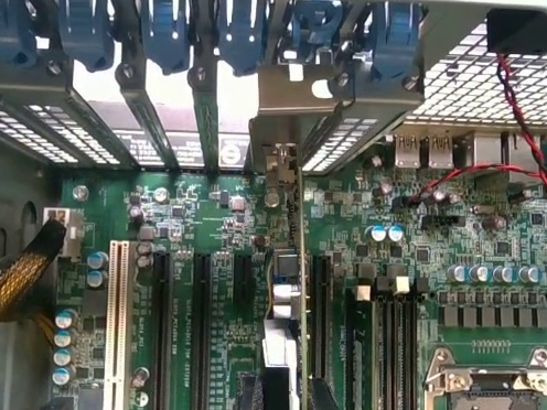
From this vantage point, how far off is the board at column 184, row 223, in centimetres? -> ~22.5 cm
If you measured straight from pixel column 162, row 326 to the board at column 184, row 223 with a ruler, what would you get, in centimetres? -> ~5.4 cm
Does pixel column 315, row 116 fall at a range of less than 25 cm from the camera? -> yes
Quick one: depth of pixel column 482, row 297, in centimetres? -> ~23.8 cm
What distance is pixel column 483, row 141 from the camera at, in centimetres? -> ~22.2 cm
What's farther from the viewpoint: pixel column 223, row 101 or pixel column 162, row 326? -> pixel column 162, row 326
